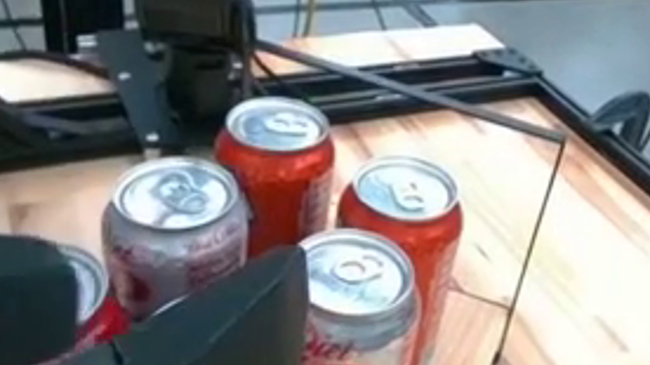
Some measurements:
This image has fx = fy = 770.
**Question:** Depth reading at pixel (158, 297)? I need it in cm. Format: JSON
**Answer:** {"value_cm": 36.4}

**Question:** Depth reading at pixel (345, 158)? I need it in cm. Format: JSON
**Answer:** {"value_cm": 70.8}

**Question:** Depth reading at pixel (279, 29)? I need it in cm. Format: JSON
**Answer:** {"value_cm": 282.0}

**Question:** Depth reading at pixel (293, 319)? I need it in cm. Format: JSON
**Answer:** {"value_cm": 10.2}

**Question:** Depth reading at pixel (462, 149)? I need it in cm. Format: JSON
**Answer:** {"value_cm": 73.7}

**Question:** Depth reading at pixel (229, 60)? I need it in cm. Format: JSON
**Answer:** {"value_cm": 67.2}

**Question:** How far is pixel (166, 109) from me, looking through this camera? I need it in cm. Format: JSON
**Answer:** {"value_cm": 69.5}

